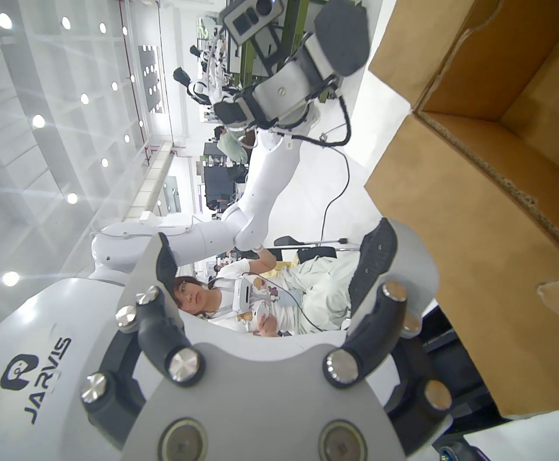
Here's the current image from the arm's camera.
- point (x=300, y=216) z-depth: 246.1 cm
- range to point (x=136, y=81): 523.9 cm
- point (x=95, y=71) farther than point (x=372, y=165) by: 364.7 cm
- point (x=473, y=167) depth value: 17.7 cm
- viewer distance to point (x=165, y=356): 6.0 cm
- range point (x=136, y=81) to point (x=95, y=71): 117.4 cm
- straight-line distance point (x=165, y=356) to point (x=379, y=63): 39.3 cm
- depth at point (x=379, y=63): 27.9 cm
